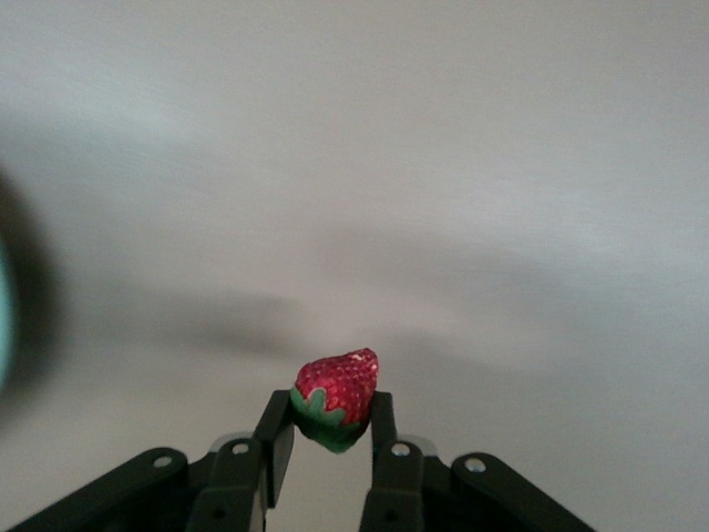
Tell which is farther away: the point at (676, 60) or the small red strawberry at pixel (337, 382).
The point at (676, 60).
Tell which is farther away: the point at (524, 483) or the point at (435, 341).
The point at (435, 341).
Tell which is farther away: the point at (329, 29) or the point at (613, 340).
The point at (613, 340).
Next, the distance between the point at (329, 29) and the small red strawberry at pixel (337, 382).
17.1 cm.
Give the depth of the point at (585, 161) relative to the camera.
23.0 cm.
